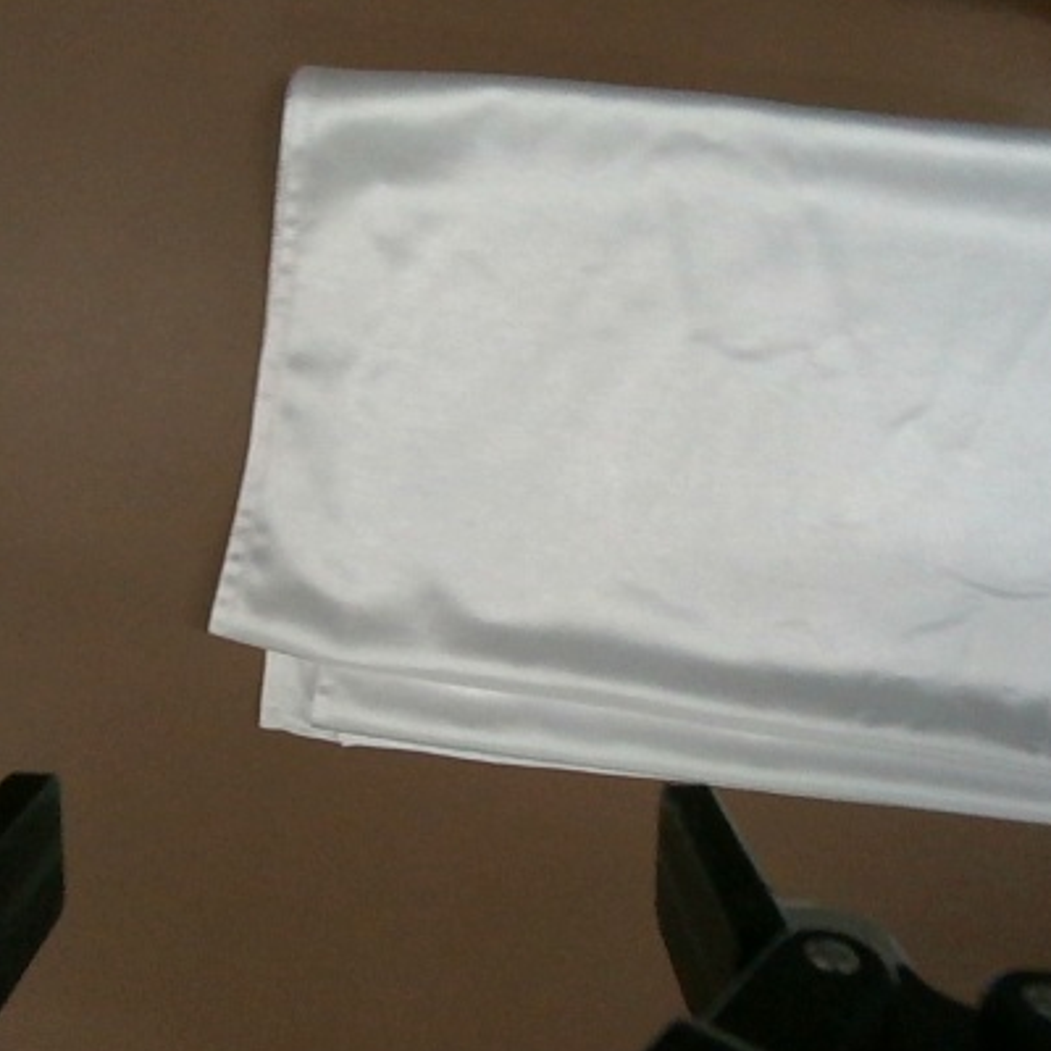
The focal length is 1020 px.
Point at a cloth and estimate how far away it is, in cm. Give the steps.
Location: (718, 440)
Edges: (729, 781), (803, 112)
Size in the image = sqrt((803 - 729)^2 + (781 - 112)^2) = 673 px
Physical size: about 35.1 cm
Depth = focal length * physical size / size in the image = 1020 * 35.1 / 673 = 53.2 cm
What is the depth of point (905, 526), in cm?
52.8
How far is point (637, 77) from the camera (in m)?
0.543
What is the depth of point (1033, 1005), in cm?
9.5
